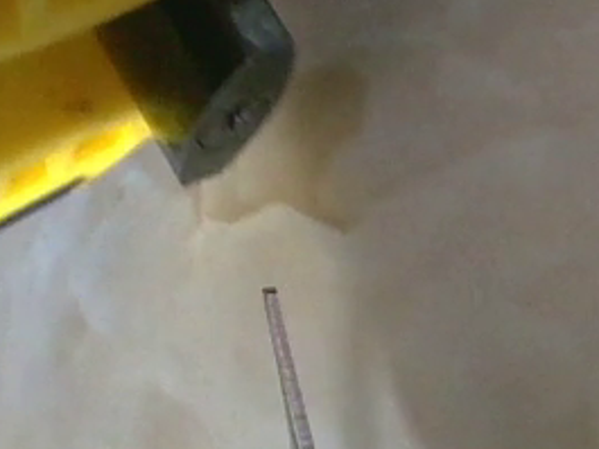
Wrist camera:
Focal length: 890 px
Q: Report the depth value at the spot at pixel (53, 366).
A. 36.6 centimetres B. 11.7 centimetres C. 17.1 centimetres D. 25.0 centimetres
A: C. 17.1 centimetres
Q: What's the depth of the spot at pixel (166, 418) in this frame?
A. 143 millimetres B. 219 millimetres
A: A. 143 millimetres
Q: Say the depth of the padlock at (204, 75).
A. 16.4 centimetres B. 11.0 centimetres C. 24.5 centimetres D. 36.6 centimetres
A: B. 11.0 centimetres
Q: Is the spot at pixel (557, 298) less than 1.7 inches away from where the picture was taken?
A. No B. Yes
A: A. No
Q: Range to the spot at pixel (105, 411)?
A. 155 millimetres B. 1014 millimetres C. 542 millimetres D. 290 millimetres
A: A. 155 millimetres
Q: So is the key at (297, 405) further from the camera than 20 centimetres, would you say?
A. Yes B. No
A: B. No
